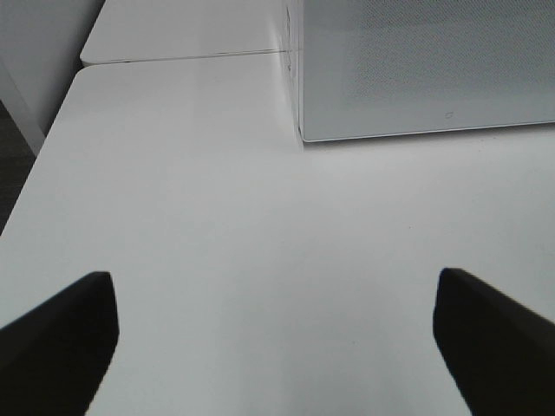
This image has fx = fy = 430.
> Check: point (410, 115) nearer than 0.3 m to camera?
no
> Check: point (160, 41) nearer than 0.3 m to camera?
no
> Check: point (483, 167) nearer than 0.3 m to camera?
no
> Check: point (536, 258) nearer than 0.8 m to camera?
yes
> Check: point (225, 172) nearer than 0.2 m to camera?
no
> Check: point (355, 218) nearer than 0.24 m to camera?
no
